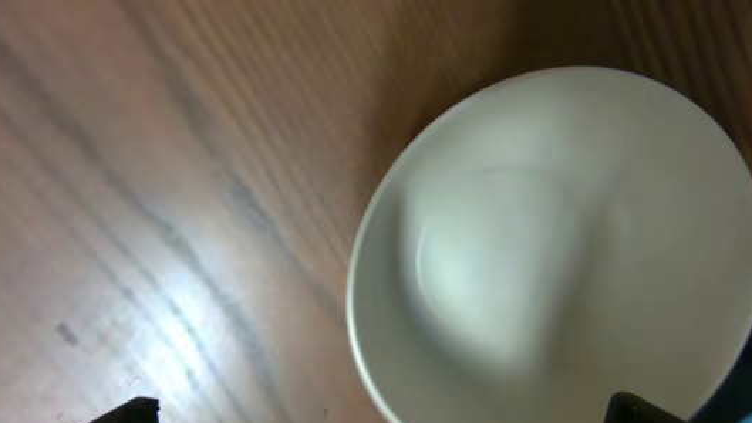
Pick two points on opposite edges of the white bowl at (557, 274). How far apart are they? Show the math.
Real span ≈ 16.5 cm
Opposite edges: (367, 387), (740, 158)
Apparent span = sqrt((740 - 367)^2 + (387 - 158)^2) = 438 px
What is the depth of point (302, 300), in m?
0.234
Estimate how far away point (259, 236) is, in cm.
22.5
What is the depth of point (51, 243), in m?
0.217
